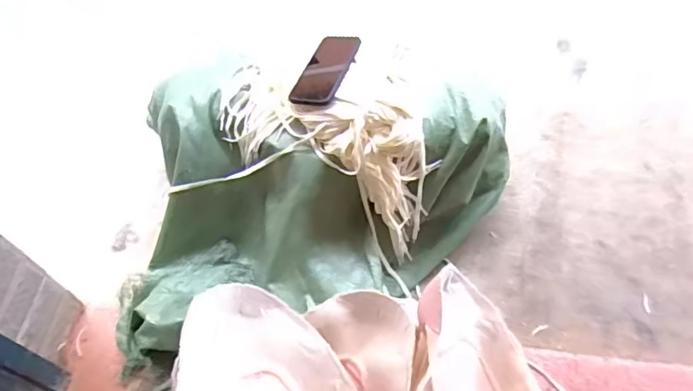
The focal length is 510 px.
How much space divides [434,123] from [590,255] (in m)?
0.460

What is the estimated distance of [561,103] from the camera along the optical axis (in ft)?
4.257

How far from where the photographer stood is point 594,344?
0.942 m

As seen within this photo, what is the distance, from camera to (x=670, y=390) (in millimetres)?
875

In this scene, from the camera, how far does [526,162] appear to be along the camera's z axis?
1.201 metres

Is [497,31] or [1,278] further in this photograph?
[497,31]

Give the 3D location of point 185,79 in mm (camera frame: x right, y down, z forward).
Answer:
(-309, -222, 980)

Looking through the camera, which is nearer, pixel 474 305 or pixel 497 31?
pixel 474 305

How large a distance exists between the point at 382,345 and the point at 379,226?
48.8cm

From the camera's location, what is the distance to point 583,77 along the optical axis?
140.7cm

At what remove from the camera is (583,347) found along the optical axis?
3.092ft

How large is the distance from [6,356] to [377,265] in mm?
619

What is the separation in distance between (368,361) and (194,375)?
0.517 feet

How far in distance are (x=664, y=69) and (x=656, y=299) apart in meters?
0.834

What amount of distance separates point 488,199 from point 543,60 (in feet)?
2.069

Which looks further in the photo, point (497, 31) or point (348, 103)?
point (497, 31)

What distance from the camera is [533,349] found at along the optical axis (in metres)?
0.915

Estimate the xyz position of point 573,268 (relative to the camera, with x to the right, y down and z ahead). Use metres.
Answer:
(0.450, 0.144, 1.016)

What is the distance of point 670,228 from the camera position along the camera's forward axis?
3.500 ft

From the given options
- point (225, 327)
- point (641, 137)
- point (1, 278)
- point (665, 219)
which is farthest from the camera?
point (641, 137)

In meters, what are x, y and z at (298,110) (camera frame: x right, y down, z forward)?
(-0.083, -0.145, 0.875)

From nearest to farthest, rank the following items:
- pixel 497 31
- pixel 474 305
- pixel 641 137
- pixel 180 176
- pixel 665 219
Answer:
pixel 474 305
pixel 180 176
pixel 665 219
pixel 641 137
pixel 497 31

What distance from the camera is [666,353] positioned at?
0.936 meters
